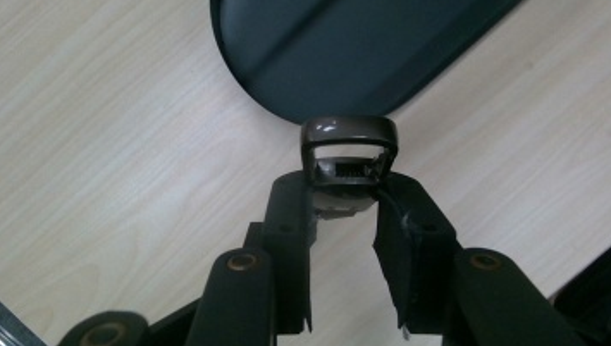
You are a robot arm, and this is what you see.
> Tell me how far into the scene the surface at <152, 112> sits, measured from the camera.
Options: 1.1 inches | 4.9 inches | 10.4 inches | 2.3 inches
10.4 inches
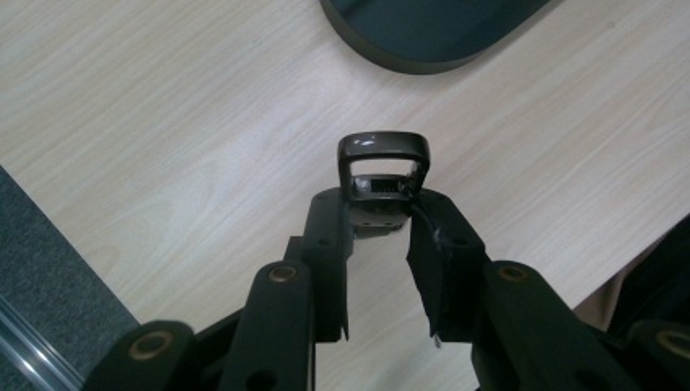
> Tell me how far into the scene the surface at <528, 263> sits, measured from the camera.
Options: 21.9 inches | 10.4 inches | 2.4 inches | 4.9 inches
10.4 inches
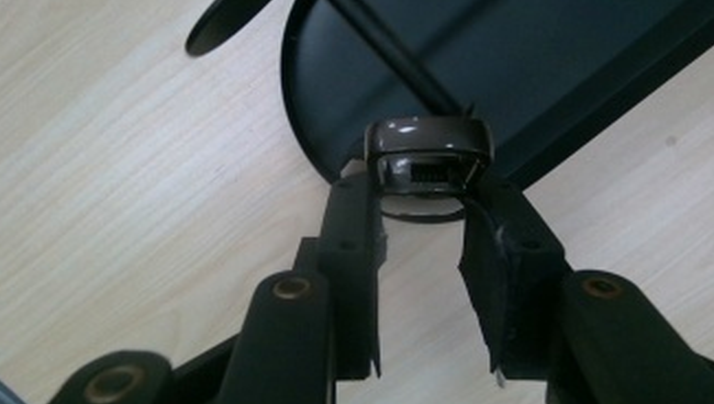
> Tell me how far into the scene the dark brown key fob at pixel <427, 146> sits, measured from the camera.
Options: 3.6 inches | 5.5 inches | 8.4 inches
3.6 inches
